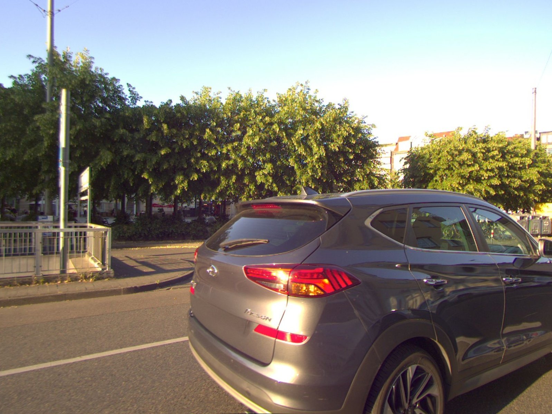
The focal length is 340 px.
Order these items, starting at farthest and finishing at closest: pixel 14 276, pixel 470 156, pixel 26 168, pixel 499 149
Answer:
pixel 499 149 → pixel 470 156 → pixel 26 168 → pixel 14 276

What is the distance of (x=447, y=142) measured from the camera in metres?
22.1

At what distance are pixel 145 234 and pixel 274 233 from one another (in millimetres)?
15660

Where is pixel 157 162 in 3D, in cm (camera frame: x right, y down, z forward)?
(-555, -201, 1560)

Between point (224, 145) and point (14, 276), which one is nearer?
point (14, 276)

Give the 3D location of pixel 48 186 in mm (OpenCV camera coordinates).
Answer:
(-9863, -849, 14200)

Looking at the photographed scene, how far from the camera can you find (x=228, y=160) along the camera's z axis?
16.5 m

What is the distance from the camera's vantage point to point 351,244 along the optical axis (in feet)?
6.58

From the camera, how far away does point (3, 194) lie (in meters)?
16.3

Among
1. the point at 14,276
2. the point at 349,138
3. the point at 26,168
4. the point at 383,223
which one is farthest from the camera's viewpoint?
the point at 349,138

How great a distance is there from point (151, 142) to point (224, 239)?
1556 cm

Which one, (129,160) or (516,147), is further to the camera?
(516,147)

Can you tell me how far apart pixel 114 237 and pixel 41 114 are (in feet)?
19.5

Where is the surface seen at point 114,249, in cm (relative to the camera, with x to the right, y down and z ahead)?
(-638, 160, 1301)

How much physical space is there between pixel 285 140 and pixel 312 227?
16.1 metres

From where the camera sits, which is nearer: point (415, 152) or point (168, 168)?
point (168, 168)

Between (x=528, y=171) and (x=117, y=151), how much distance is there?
87.3 ft

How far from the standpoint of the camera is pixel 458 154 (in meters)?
22.0

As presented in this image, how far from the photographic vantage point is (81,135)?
14.6 meters

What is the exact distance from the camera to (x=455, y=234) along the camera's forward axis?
2.68m

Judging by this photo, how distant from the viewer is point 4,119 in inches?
544

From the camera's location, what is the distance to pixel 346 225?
2.06m

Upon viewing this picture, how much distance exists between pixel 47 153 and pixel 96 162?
2.32 meters
